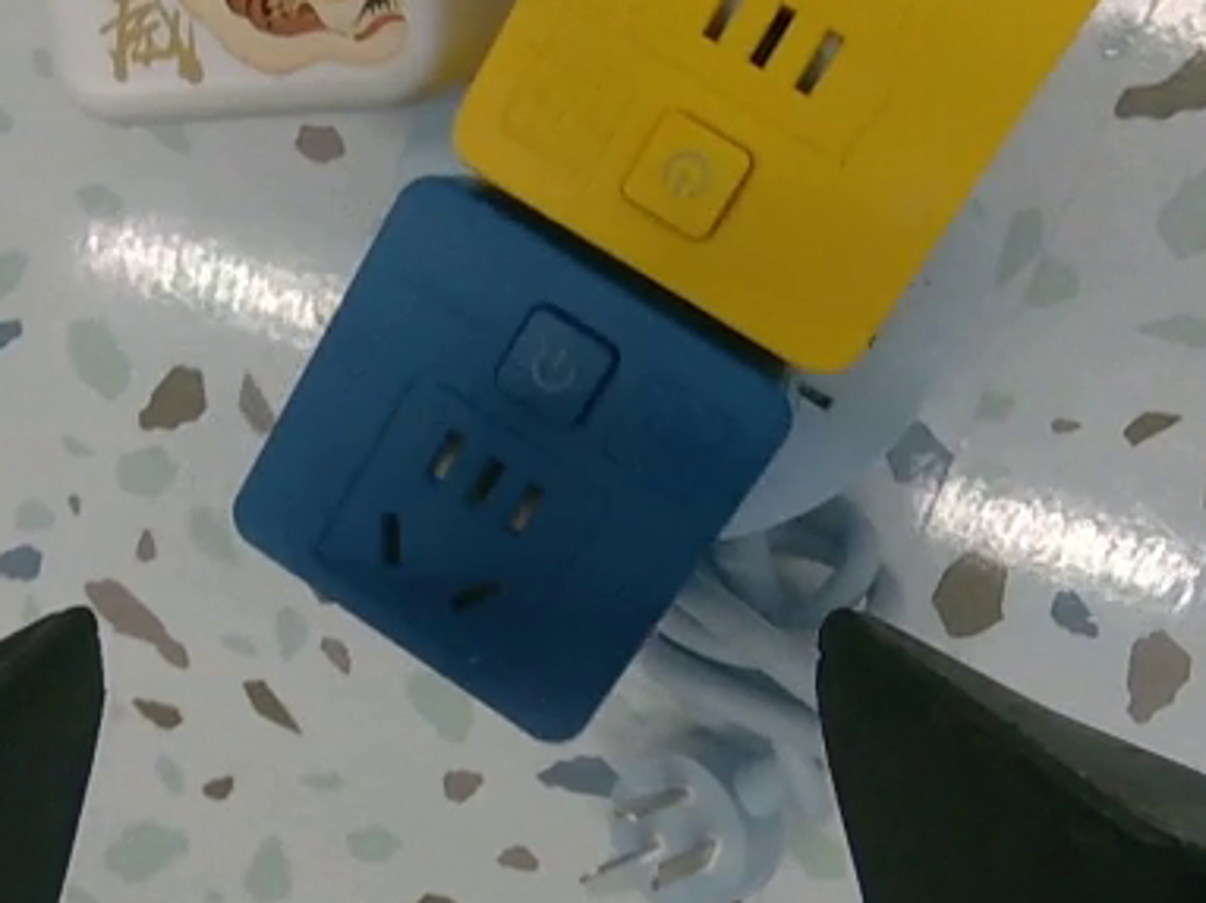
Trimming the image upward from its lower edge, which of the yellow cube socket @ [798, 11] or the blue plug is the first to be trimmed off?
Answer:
the blue plug
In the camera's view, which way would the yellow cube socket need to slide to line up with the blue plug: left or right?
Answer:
left
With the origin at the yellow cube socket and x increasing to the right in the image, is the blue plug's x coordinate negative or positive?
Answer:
negative
